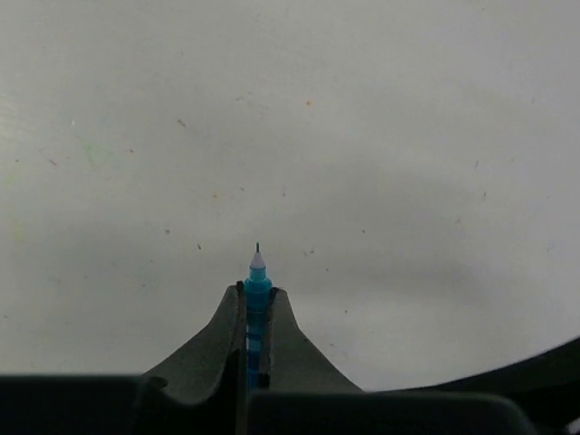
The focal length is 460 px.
**For this image, is the camera closer to the point at (520, 240) or not, when compared with the point at (427, 423)? Return a boolean.**
False

**How far away from the viewer does the point at (311, 336) sit? Roughly is fine. Write numbers in words.**
Thirty-nine centimetres

**Estimate how far the point at (258, 323) lies from the point at (520, 240) in the physical scene. Roughly is fine. Write numbers in words.**
Fifty-one centimetres

